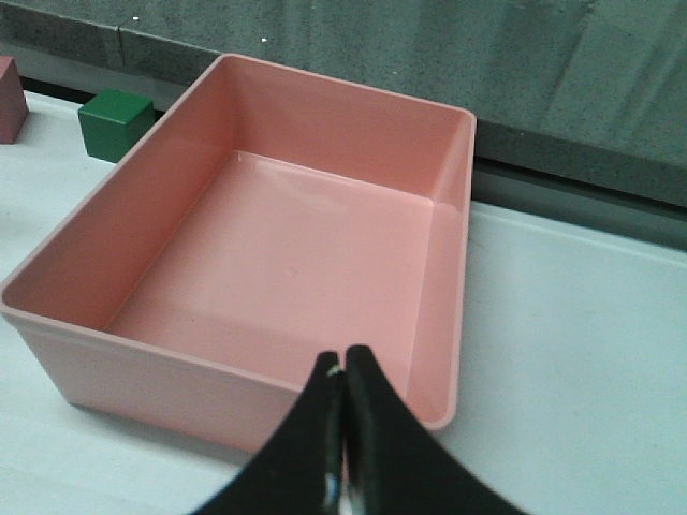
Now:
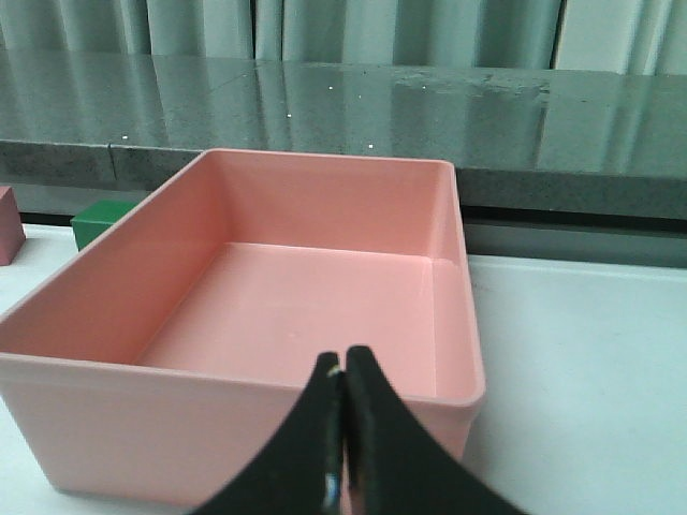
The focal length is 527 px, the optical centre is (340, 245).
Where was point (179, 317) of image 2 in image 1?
[183, 235]
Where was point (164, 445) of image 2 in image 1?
[169, 396]
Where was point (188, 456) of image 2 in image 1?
[188, 406]
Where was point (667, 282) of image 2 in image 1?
[650, 261]
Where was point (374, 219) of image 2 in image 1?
[384, 155]
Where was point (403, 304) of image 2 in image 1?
[397, 251]
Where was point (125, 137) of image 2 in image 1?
[135, 18]
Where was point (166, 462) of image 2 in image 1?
[169, 406]
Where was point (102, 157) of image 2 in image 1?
[111, 40]
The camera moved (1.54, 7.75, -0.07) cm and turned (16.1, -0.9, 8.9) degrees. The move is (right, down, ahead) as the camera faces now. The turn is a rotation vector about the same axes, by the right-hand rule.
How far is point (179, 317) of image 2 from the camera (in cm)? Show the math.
Same point in image 1: (183, 235)
Lens distortion: small
With the camera's turn undone = (183, 235) rotated by (-16.1, 0.9, -8.9) degrees = (198, 411)
Shift in y = 411 − 317 = 94 px
Pixels from centre = 411 − 245 = 166 px
Depth = (focal length × move down − pixels from centre × move ahead) / shift = (527 × 7.75 − 166 × (-0.07)) / 94 = (4084.25 − (-11.62)) / 94 = 4095.87 / 94 = 43.6 cm
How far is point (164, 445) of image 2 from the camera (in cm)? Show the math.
Same point in image 1: (169, 396)
Lens distortion: small
With the camera's turn undone = (169, 396) rotated by (-16.1, 0.9, -8.9) degrees = (196, 603)
Shift in y = 603 − 445 = 158 px
Pixels from centre = 603 − 245 = 358 px
Depth = (focal length × move down − pixels from centre × move ahead) / shift = (527 × 7.75 − 358 × (-0.07)) / 158 = (4084.25 − (-25.06)) / 158 = 4109.31 / 158 = 26.0 cm
